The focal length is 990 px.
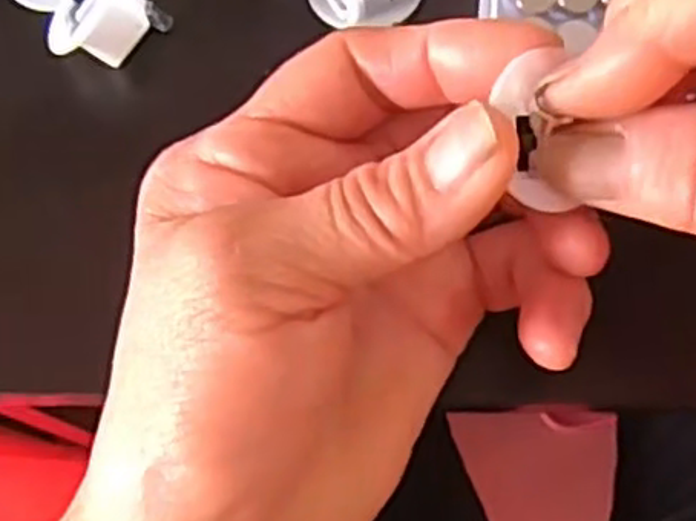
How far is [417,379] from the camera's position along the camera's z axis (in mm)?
226

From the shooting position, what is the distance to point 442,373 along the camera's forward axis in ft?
0.76

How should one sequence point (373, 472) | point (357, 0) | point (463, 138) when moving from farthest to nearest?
point (357, 0) → point (373, 472) → point (463, 138)

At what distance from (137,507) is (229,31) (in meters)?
0.15

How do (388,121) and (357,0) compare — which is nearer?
(388,121)

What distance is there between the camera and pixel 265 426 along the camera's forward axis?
0.637 ft

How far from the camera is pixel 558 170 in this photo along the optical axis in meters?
0.19

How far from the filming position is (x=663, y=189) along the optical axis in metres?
0.18

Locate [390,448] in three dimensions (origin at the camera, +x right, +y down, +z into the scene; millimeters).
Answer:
(10, 42, 221)

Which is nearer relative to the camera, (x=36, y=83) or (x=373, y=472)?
(x=373, y=472)

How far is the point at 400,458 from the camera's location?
0.22 m

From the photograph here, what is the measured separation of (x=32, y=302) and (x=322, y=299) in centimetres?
11.4

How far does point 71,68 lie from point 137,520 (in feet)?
0.47

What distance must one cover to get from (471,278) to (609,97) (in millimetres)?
67

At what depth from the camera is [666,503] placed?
442 millimetres

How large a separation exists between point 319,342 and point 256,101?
0.188 ft

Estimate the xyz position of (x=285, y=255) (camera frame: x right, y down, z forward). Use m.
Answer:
(-0.012, -0.001, 0.191)

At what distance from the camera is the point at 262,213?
0.638 feet

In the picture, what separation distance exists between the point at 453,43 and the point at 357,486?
9.7cm

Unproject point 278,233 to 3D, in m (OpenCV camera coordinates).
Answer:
(-0.013, -0.005, 0.192)

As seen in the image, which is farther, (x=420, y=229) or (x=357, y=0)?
(x=357, y=0)

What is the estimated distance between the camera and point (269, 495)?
20.0 cm

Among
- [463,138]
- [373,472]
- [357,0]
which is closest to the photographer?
[463,138]
